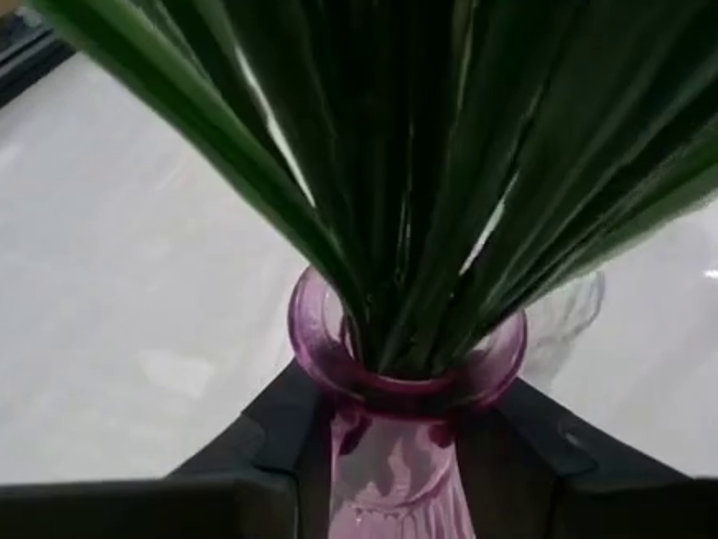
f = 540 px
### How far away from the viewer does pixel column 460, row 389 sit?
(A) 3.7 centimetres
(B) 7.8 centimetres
(B) 7.8 centimetres

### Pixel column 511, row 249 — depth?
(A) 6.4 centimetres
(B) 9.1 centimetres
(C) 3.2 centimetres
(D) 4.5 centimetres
(A) 6.4 centimetres

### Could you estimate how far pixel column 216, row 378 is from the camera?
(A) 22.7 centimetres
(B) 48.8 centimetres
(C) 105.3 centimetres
(A) 22.7 centimetres

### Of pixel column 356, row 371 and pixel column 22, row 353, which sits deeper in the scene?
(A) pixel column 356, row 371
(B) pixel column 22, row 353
(B) pixel column 22, row 353

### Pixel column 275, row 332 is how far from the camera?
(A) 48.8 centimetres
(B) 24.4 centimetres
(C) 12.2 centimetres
(B) 24.4 centimetres

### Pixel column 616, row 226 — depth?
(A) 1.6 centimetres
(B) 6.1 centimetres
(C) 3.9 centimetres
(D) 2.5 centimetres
(B) 6.1 centimetres

